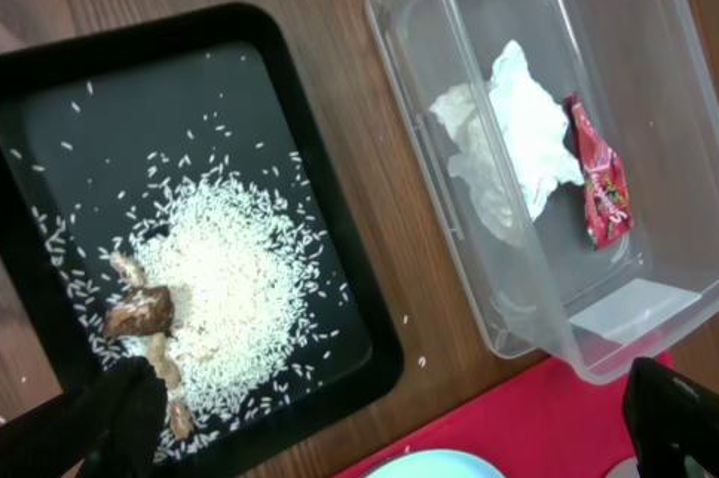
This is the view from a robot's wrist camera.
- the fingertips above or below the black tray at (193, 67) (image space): below
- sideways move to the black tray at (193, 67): left: 5.3 inches
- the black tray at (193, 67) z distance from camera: 12.8 inches
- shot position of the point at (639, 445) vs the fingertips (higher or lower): lower
